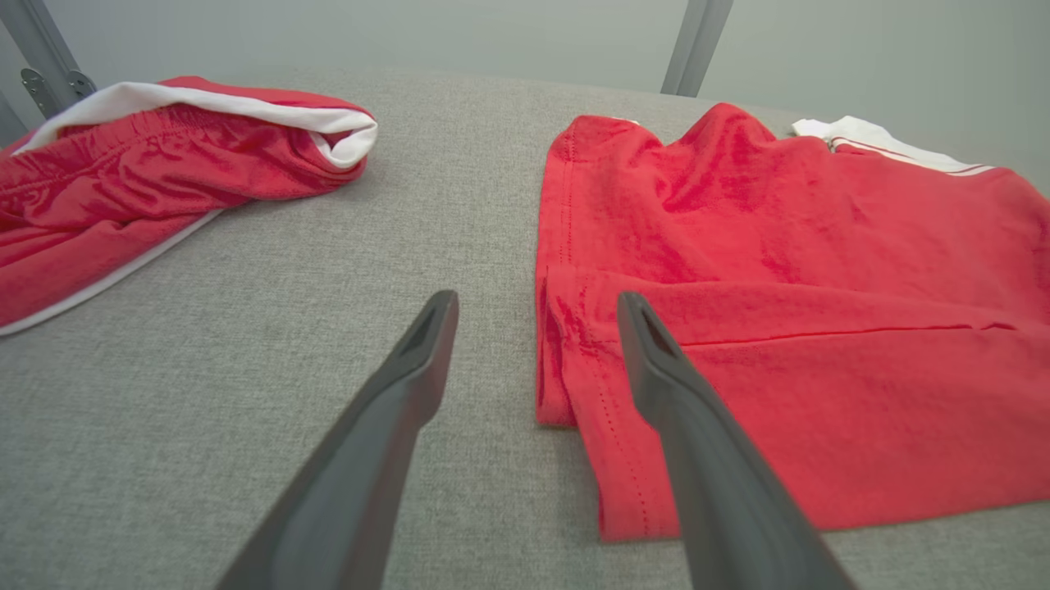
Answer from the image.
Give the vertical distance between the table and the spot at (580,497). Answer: 0.000 meters
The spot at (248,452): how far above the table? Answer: 0.000 meters
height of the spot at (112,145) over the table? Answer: 0.032 meters
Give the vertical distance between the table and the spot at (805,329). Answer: 0.017 meters
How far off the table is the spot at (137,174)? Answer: 0.027 meters
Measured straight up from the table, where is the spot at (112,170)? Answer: 0.025 meters
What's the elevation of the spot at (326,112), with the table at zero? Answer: 0.037 meters
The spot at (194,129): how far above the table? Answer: 0.033 meters
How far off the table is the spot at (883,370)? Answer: 0.018 meters
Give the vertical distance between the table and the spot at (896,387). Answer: 0.016 meters
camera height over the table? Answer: 0.145 meters
